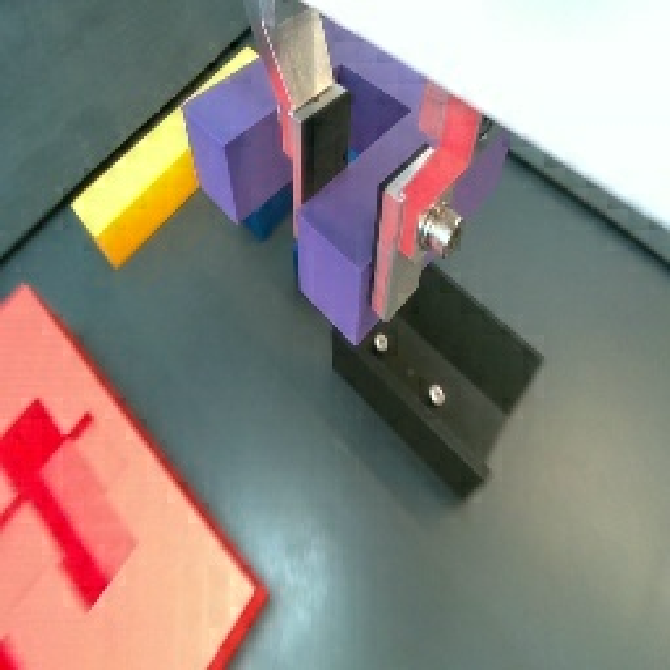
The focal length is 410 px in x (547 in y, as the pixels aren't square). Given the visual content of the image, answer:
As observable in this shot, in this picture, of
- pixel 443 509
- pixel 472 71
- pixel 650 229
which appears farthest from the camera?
pixel 650 229

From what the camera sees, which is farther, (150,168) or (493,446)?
(150,168)

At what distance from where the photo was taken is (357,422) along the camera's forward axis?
0.30m

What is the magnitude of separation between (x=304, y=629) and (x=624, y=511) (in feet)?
0.73

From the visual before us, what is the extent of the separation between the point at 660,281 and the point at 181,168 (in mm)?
412

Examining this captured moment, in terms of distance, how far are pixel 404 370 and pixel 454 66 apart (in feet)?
0.81

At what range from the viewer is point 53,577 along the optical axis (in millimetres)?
222

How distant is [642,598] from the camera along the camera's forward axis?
25.8 cm

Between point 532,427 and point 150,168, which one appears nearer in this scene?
point 532,427

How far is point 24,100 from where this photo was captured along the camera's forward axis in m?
0.35

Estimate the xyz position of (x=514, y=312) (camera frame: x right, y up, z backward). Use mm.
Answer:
(152, 15, -331)

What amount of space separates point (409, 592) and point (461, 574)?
36 millimetres

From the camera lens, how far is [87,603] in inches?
8.68

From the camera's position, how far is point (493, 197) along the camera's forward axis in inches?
14.62

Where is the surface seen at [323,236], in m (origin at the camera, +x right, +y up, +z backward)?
(-0.001, 0.026, -0.142)

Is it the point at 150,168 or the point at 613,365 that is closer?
the point at 613,365

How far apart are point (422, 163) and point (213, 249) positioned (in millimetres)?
275

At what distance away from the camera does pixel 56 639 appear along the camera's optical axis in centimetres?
21.2

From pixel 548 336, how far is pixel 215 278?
0.898 feet

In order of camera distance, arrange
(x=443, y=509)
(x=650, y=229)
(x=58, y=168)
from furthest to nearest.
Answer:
(x=58, y=168) → (x=650, y=229) → (x=443, y=509)

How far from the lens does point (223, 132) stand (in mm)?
171

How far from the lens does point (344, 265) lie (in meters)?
0.14

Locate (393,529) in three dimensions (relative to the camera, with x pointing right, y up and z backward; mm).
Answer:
(45, -97, -277)
